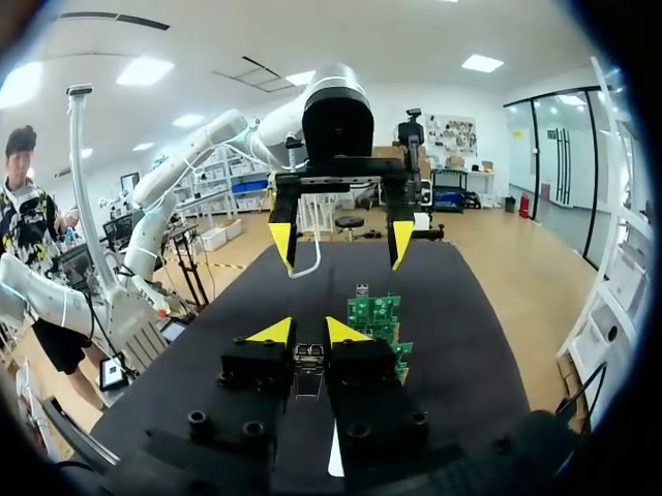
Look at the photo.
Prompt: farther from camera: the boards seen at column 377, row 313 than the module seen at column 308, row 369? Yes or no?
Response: Yes

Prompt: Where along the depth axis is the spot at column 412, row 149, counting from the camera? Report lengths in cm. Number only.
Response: 221.5

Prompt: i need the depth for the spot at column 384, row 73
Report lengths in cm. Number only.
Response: 308.8

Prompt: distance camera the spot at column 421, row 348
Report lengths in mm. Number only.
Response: 317

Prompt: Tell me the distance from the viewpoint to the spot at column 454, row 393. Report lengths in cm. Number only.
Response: 21.6

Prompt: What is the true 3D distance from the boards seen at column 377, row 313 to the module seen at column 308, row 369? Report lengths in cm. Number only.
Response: 18.0

